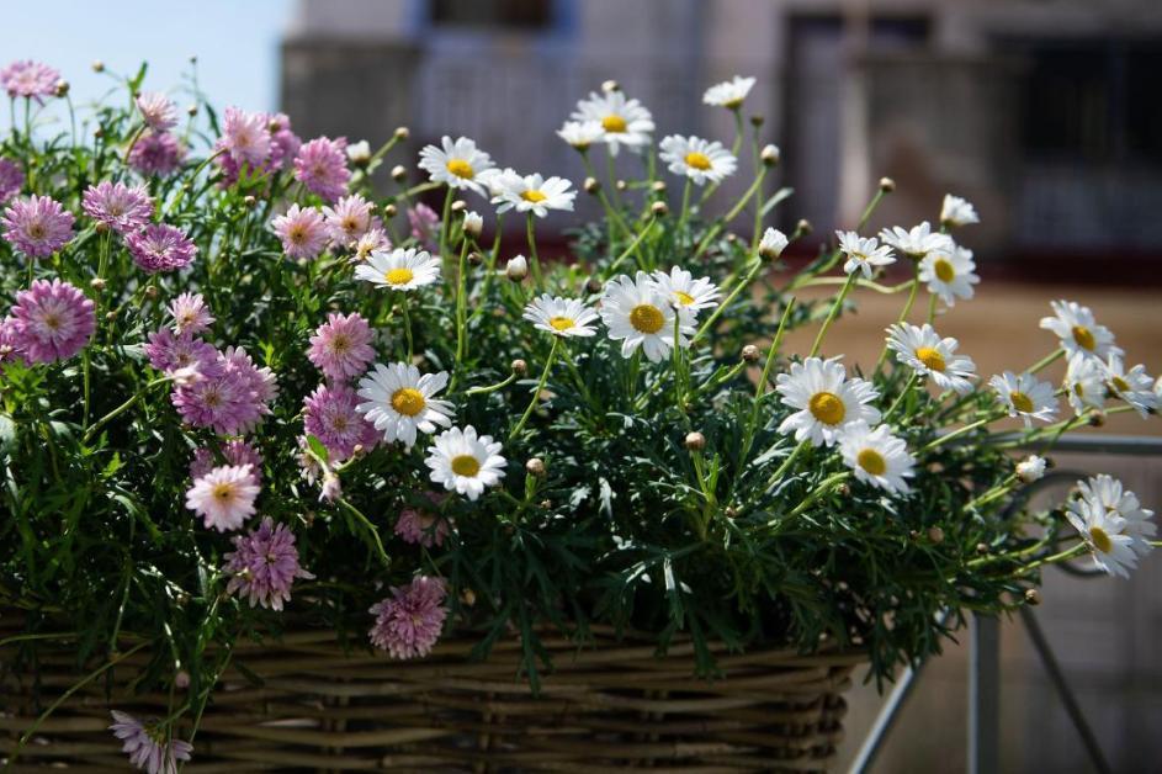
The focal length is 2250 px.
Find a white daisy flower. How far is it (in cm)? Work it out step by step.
Location: (403, 402)
Edge pixels: (357, 391), (450, 412)
Apparent span = √((450 − 357)² + (412 − 391)²) = 95 px
Actual span ≈ 4.5 cm
Distance from the camera = focal length × actual span / apparent span = 2250 × 4.5 / 95 = 106.6 cm
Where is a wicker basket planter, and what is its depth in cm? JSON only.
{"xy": [360, 712], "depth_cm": 112.2}
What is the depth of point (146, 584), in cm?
107.7
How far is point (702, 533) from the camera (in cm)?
109.3
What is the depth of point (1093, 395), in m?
1.175
